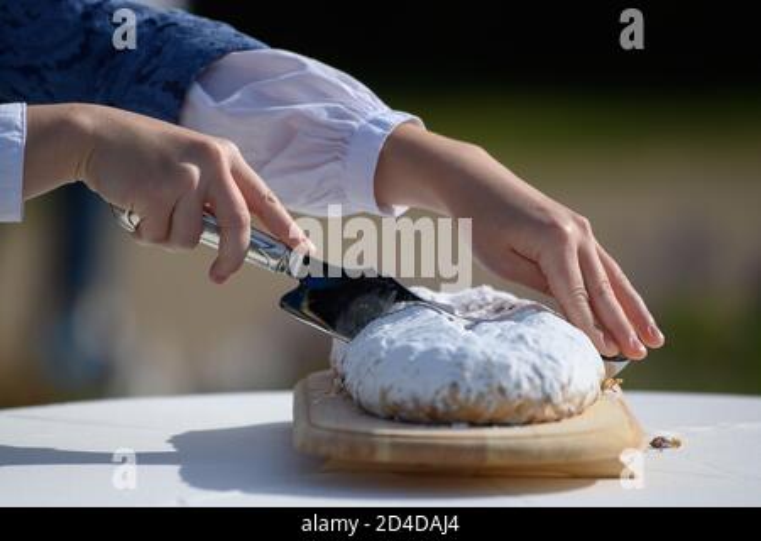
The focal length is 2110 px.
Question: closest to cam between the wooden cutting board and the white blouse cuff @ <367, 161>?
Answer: The wooden cutting board

